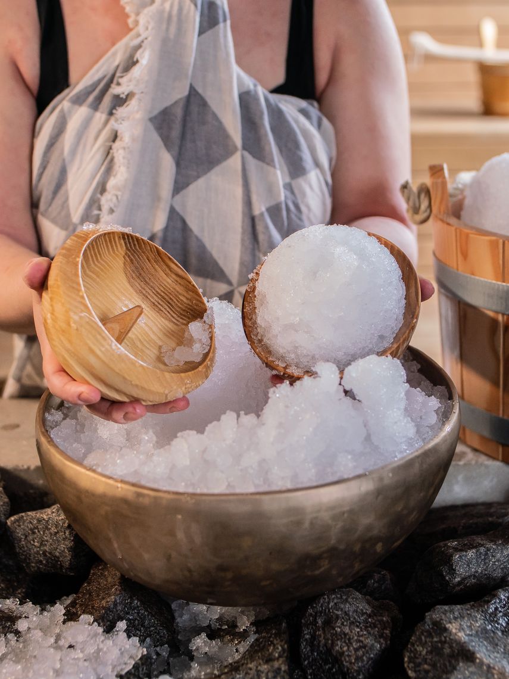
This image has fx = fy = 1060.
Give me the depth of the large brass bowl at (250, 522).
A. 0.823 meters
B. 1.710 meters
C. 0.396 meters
A
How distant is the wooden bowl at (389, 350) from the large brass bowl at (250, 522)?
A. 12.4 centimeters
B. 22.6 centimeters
B
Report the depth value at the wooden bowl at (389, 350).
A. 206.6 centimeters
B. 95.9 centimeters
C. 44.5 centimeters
B
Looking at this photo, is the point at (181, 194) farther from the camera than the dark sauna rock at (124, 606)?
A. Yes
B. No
A
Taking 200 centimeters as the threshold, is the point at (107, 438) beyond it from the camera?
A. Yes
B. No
B
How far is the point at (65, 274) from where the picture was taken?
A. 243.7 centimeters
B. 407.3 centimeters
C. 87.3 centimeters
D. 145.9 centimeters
C
